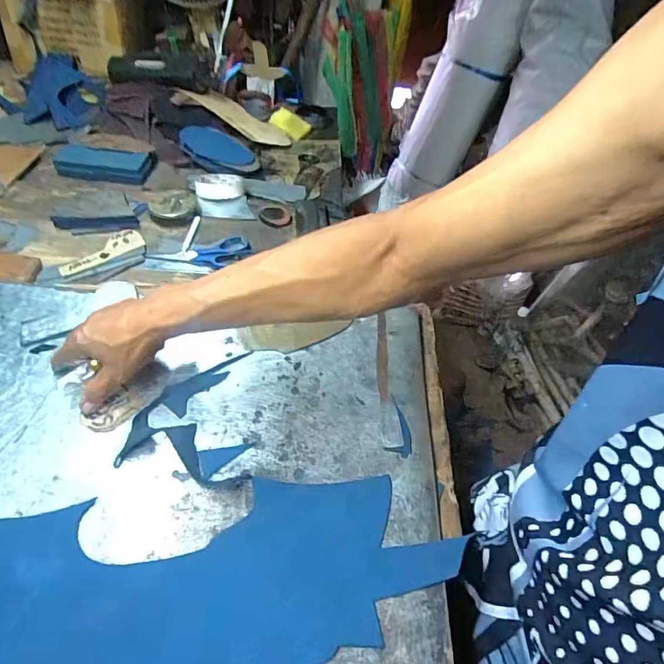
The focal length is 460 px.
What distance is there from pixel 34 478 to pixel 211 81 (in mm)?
879

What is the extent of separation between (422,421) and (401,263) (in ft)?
0.705

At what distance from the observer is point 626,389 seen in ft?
0.754

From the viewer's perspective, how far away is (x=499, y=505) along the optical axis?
45.9 centimetres

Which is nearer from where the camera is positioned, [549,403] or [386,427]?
[386,427]

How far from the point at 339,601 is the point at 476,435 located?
4.275ft

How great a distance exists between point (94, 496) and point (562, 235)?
17.24 inches

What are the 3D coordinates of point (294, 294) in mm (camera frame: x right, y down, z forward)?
(-32, -32, 387)

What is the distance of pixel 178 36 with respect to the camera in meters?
1.096

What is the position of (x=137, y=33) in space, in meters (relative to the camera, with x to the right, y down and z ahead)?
(-0.438, -0.675, 1.028)

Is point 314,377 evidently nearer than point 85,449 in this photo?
No

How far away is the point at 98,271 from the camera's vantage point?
0.651 m

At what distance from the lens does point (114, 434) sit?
18.21 inches

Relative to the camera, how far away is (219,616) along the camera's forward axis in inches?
14.39

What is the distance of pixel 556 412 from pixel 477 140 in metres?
1.202

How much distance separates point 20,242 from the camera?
680 millimetres

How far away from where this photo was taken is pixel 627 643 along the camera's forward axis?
24.6 cm

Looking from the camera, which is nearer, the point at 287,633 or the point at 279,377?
the point at 287,633

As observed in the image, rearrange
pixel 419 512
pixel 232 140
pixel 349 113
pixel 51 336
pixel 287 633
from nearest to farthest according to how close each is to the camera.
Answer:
pixel 287 633
pixel 419 512
pixel 51 336
pixel 232 140
pixel 349 113

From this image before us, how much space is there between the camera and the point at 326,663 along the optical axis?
35.1 cm

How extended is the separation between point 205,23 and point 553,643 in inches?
52.60

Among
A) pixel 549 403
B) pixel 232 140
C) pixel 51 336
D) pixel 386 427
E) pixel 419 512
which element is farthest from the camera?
pixel 549 403

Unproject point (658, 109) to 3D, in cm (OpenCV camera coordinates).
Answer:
(14.1, -9.6, 19.7)
